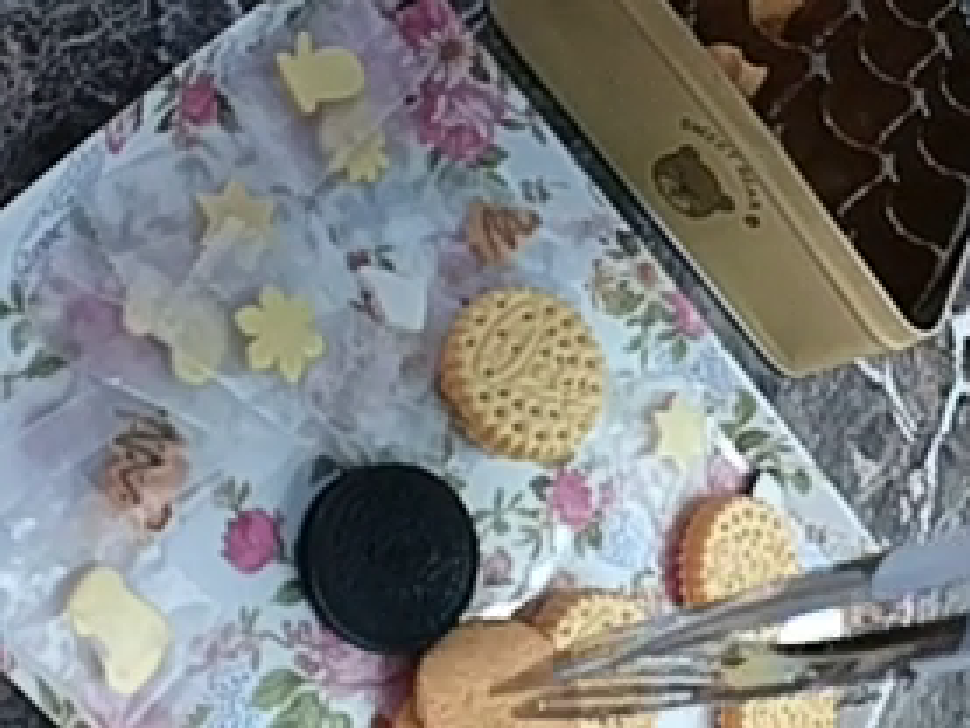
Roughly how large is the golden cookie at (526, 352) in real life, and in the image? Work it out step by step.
Physical size ≈ 4.5 cm
Edges: (509, 457), (536, 295)
Size in pixels = √((536 - 509)² + (457 - 295)²) = 164 px
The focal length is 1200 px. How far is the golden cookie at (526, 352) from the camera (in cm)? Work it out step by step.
Distance from the camera = focal length · physical size / size in pixels = 1200 · 4.5 / 164 = 32.9 cm
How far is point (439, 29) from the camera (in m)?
0.344
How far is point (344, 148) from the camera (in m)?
0.317
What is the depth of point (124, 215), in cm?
27.4
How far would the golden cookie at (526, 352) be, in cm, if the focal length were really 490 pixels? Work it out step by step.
Distance from the camera = focal length · physical size / size in pixels = 490 · 4.5 / 164 = 13.4 cm
